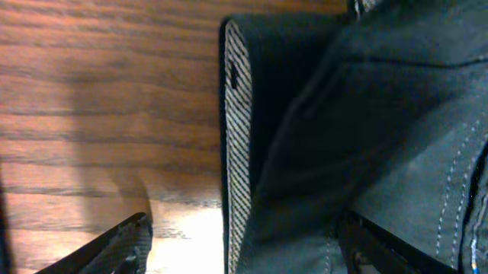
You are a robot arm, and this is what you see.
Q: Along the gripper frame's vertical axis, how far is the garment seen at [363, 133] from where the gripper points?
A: up by 2.9 centimetres
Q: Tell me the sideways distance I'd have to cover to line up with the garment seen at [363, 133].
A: right by 4.9 centimetres
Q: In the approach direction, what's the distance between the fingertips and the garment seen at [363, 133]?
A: 2.1 centimetres
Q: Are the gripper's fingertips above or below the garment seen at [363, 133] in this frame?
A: below
